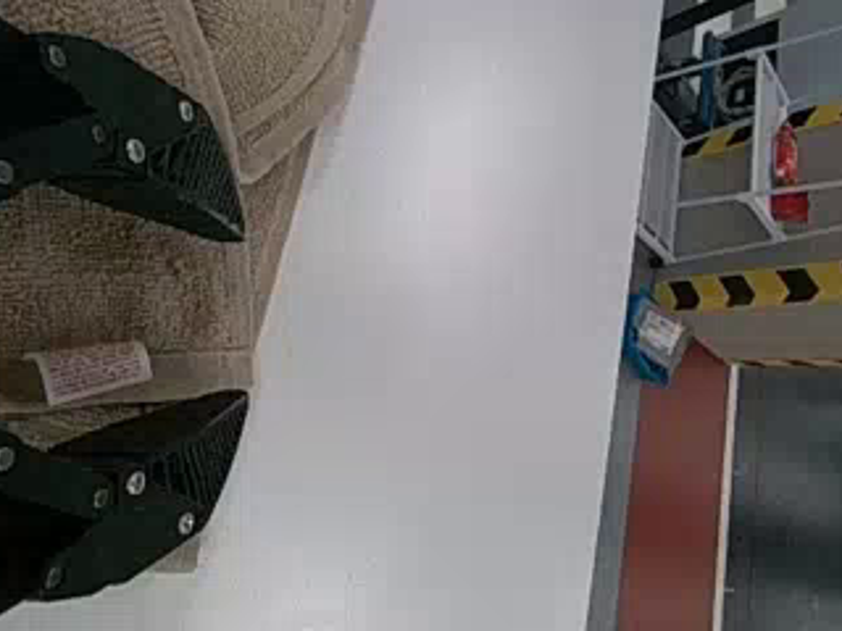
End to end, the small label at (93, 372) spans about 32 mm.
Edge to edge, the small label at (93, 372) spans 15 mm.
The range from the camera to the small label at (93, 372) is 174 mm.
